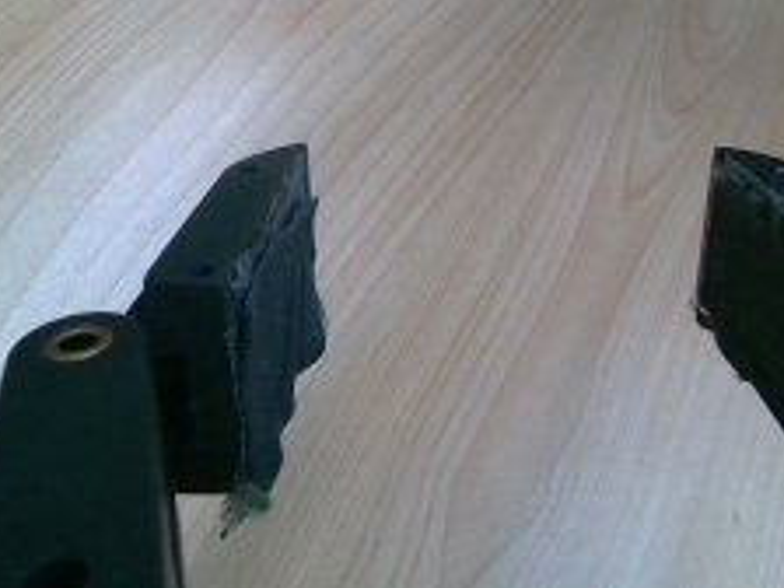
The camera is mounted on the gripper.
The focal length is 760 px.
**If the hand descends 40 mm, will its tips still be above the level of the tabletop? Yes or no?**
yes

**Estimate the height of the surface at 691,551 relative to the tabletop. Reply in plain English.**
It's 0 mm up.

